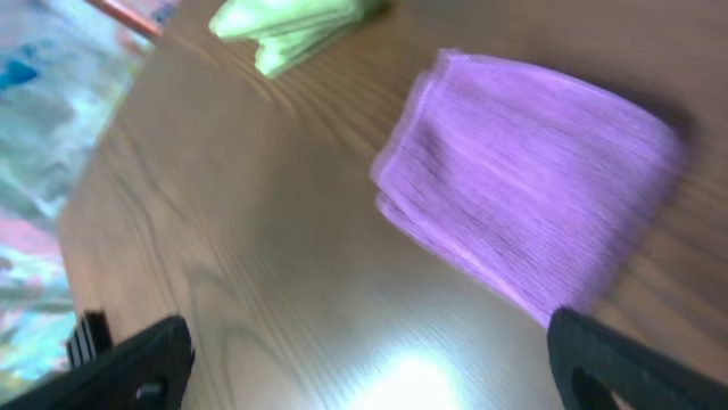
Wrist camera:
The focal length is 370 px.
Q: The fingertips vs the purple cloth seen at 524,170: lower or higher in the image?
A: The fingertips are lower in the image.
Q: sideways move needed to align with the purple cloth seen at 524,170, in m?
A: I'd say 0.089 metres to the right.
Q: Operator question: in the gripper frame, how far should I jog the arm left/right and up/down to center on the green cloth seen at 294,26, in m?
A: It's 0.071 metres to the left and 0.079 metres up.
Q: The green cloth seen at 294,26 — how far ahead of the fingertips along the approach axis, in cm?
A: Approximately 34.6 centimetres.
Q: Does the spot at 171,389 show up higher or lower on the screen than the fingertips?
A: The spot at 171,389 is lower in the shot.
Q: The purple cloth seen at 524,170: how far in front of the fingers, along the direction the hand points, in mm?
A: About 119 millimetres along the axis.
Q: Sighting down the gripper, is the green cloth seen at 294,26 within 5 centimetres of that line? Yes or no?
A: no
